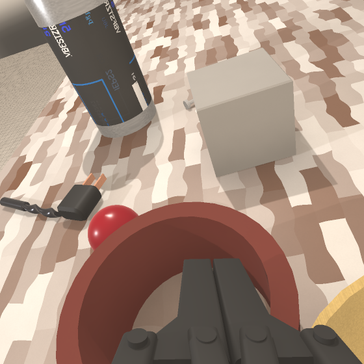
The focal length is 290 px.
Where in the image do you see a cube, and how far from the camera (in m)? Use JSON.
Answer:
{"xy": [245, 111], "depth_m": 0.186}

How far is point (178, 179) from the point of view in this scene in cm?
23.3

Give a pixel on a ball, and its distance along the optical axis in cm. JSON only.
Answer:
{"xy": [108, 223], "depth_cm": 17.2}

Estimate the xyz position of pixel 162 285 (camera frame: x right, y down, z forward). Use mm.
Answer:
(-12, 60, 172)

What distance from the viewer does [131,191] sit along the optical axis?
0.239 meters

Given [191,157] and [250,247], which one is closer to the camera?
[250,247]

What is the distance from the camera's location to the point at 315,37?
338mm

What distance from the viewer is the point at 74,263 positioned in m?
0.203

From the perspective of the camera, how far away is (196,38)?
0.451 meters

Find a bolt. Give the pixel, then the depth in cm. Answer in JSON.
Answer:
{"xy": [188, 104], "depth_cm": 30.0}

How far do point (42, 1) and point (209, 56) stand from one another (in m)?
0.220

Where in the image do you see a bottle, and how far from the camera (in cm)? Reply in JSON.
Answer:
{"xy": [97, 62], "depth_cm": 25.5}

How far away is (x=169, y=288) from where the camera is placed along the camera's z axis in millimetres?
169

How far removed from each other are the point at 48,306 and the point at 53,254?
1.62 inches

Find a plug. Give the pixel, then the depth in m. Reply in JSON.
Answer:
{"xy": [81, 199], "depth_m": 0.227}

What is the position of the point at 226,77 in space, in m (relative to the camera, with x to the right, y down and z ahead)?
(0.030, -0.072, 0.202)

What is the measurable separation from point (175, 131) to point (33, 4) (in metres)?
0.151

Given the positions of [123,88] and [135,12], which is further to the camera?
[135,12]

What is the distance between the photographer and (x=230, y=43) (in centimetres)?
39.8

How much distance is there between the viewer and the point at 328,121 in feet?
0.756

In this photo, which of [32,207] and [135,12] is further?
[135,12]
